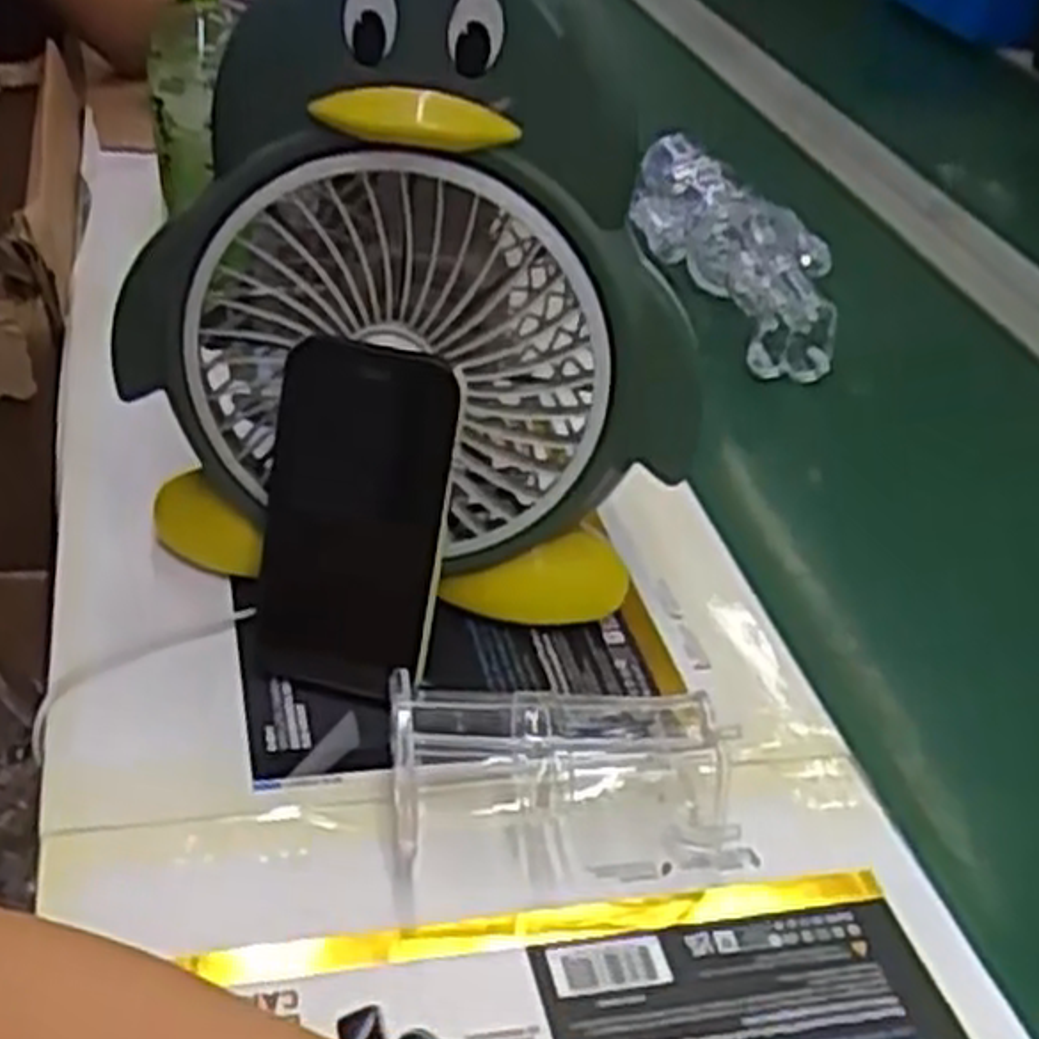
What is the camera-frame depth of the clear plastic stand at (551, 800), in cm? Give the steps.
Edge pixels: (393, 860), (759, 860)
Actual size parallel to the image plane ~ 14.1 cm
Apparent size = 759 - 393 = 366 px
Focal length ~ 1300 px
Distance from the camera = focal length * actual size / apparent size = 1300 * 14.1 / 366 = 50.1 cm
